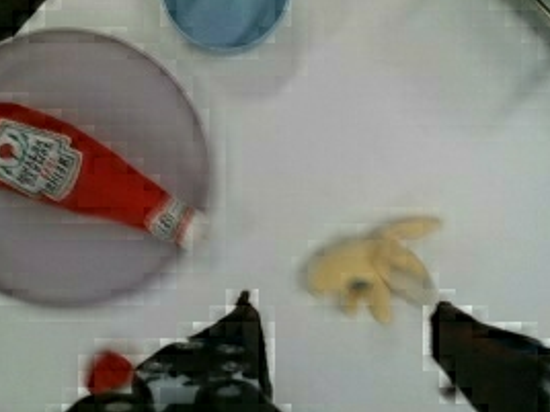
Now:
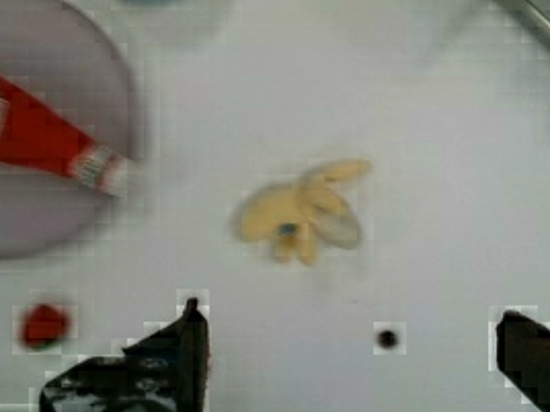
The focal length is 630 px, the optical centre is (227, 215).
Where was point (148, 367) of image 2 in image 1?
on the gripper
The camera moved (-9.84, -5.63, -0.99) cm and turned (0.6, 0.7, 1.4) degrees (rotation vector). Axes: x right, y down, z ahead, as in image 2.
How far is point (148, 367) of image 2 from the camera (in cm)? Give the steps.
In image 1: it moves with the camera, so can't triangulate
Depth ~ 12.3 cm
